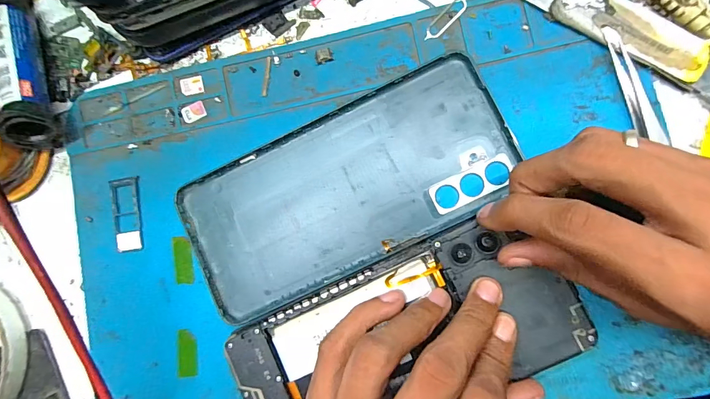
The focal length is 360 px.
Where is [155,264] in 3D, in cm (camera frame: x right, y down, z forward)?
(-10.4, 3.4, 19.2)

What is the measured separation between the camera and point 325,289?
17.4 cm

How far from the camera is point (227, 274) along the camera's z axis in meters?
0.185

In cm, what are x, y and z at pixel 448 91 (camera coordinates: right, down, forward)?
(4.6, -5.3, 17.6)

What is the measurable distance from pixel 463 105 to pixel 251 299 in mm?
142

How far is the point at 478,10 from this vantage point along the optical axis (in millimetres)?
178

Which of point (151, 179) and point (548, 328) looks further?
point (151, 179)

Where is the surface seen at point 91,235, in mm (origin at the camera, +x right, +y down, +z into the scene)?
(-141, 19, 197)

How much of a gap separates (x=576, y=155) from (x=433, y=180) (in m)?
0.064

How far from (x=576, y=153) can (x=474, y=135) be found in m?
0.055

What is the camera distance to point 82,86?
0.200m

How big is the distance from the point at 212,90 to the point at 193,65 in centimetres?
1.9

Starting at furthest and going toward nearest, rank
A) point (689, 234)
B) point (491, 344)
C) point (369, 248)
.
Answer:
point (369, 248), point (491, 344), point (689, 234)

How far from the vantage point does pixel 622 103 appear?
16.6 centimetres

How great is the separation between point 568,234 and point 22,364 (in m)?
0.266

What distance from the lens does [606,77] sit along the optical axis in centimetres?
16.9

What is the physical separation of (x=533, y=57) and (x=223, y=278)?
0.618 ft

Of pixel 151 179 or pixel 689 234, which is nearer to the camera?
pixel 689 234

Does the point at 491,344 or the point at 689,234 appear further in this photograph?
the point at 491,344

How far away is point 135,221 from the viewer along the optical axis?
0.638 ft

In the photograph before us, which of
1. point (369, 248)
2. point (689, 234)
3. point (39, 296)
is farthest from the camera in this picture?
point (39, 296)

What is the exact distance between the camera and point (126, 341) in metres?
0.191

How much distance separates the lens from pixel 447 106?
0.176 meters
